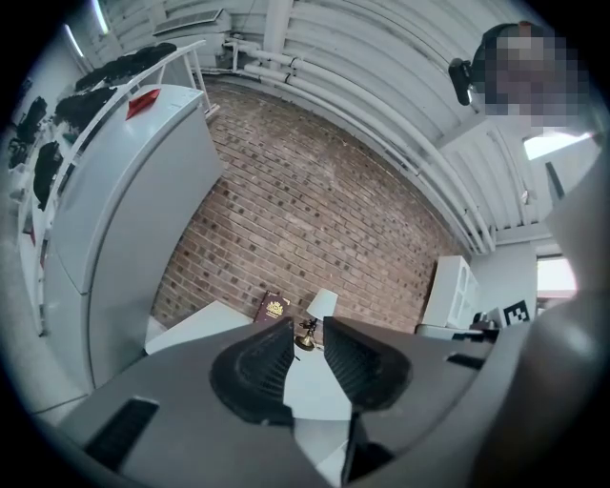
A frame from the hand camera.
From the viewpoint of this photo, the spot at pixel (376, 271) is 1.067 meters away.
Going straight from the spot at pixel (376, 203) to the spot at pixel (179, 181) covers 1.361 meters.
In the depth comparison of the spot at pixel (355, 287) and the spot at pixel (296, 352), the closer one is the spot at pixel (296, 352).
Judging by eye, the spot at pixel (376, 203) is 1.145 meters from the camera.
In the depth comparison of the spot at pixel (393, 297) and the spot at pixel (404, 189), the closer one is the spot at pixel (393, 297).
From the lens, the spot at pixel (179, 181) is about 0.505 meters away.
